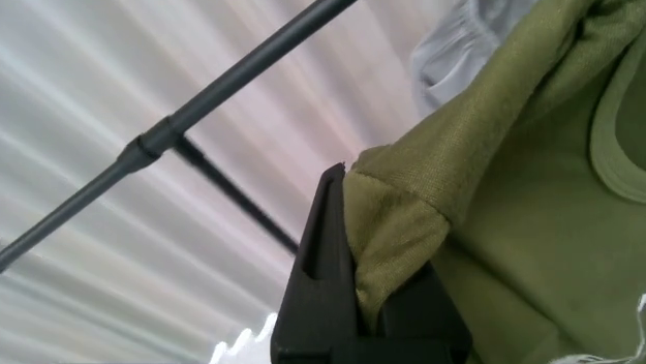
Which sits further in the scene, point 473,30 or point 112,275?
point 112,275

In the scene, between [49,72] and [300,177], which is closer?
[49,72]

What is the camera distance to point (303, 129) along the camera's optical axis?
1085 millimetres

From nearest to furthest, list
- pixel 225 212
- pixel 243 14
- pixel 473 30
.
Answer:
pixel 473 30, pixel 243 14, pixel 225 212

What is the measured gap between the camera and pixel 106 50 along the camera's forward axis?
832 millimetres

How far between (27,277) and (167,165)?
2.202 feet

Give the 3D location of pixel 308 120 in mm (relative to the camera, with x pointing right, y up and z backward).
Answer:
(-47, 196, -1069)

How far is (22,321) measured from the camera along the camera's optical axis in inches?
48.51

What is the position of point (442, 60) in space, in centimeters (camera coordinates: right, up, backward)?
(18.4, 18.7, -51.5)

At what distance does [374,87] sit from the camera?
1.052 meters

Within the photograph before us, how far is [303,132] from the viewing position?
109.0cm

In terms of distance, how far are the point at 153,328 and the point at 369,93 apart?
1.299 metres

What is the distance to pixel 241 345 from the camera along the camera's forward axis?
1556 mm

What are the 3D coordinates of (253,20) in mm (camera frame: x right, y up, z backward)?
(-176, 411, -846)

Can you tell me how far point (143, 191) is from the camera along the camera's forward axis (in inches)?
42.23

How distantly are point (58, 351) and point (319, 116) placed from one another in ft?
4.768

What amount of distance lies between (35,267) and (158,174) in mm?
569

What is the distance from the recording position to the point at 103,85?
0.875 m

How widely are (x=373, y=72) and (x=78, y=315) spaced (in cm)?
142.4

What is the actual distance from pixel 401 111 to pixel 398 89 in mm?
75

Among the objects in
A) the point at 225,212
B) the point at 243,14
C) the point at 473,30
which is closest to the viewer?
the point at 473,30

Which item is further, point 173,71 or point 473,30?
point 173,71

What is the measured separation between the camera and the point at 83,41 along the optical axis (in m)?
0.815
